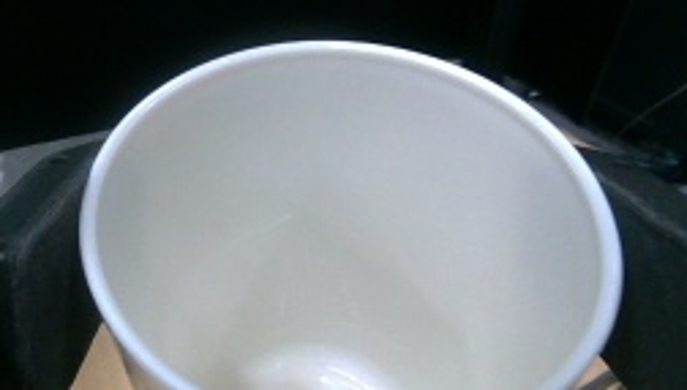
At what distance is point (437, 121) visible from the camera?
110 mm

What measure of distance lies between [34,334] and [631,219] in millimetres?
79

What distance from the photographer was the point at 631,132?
146.6 cm

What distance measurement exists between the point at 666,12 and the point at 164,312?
1.413 metres

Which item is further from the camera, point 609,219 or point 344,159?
point 344,159

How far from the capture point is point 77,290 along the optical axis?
81 millimetres

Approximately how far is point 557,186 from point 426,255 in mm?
40

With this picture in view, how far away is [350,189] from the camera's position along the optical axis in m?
0.130

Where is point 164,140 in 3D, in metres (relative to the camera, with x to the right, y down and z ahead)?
(-0.029, -0.009, 0.094)

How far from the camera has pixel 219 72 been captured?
9.9 cm

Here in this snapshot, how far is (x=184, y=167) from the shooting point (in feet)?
0.339

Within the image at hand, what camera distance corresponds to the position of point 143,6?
992 mm

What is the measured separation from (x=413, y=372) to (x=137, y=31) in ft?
3.300

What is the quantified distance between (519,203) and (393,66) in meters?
0.032

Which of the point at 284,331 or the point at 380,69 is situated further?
the point at 284,331

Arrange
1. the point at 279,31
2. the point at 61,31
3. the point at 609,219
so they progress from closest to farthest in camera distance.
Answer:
the point at 609,219, the point at 61,31, the point at 279,31

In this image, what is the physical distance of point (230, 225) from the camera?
124 mm

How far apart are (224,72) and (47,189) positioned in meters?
0.037

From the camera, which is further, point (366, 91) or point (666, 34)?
point (666, 34)

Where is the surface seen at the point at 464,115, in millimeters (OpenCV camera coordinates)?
(20, -14, 104)

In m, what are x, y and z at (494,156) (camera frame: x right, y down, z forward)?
(0.025, -0.007, 0.102)

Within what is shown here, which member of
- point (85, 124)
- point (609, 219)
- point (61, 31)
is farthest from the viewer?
point (85, 124)

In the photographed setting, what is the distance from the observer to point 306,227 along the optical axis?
136 millimetres
